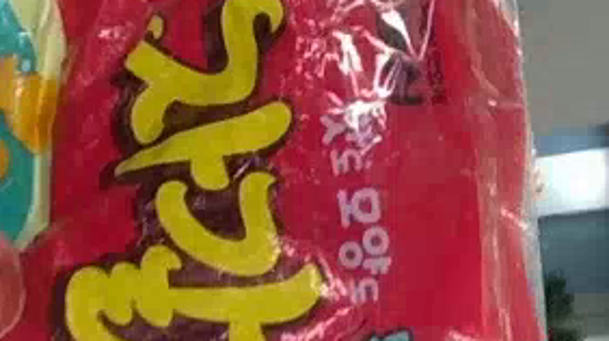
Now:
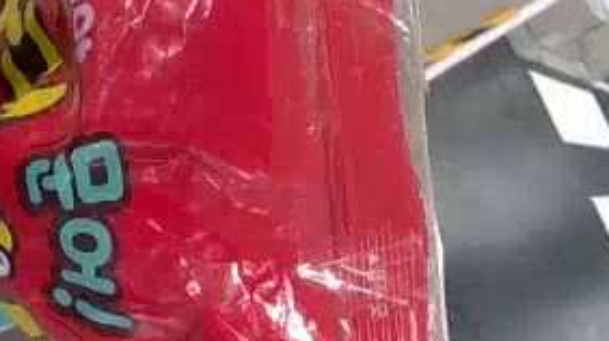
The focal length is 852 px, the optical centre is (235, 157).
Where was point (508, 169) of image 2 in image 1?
hidden
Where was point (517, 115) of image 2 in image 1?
hidden
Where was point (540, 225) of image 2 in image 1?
out of view
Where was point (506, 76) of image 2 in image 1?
hidden
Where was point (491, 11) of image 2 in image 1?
hidden
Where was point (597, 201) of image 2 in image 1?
out of view
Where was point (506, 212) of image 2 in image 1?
hidden
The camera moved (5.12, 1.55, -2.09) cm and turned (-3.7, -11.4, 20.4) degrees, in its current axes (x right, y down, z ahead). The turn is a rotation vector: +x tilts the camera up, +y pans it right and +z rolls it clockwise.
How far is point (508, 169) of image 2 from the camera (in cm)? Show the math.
Match in image 1: hidden, so can't triangulate
Depth ~ 477.3 cm
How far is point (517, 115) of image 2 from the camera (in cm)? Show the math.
Match in image 1: hidden, so can't triangulate
Depth ~ 542.0 cm
